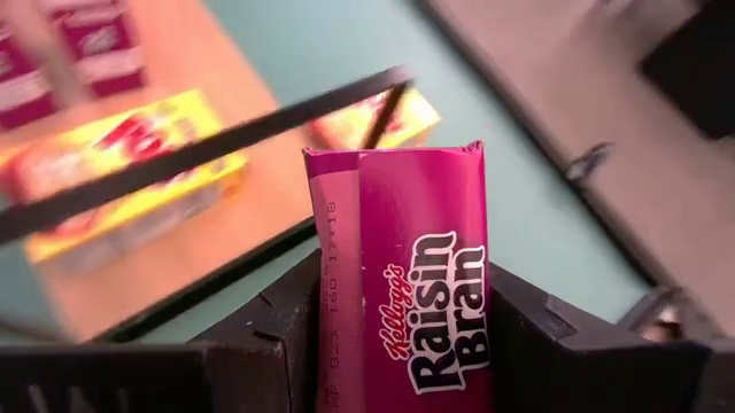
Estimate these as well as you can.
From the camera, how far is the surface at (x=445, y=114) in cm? 41.9 centimeters, roughly.
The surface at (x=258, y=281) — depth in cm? Roughly 29.0 centimeters.
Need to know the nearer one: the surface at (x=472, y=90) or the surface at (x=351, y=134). The surface at (x=351, y=134) is closest.
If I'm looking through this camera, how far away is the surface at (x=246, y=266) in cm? 28.8 centimeters.
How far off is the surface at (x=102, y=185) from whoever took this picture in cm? I'd say 16.3 centimeters.
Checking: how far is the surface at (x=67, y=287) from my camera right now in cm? Close to 22.9 centimeters.
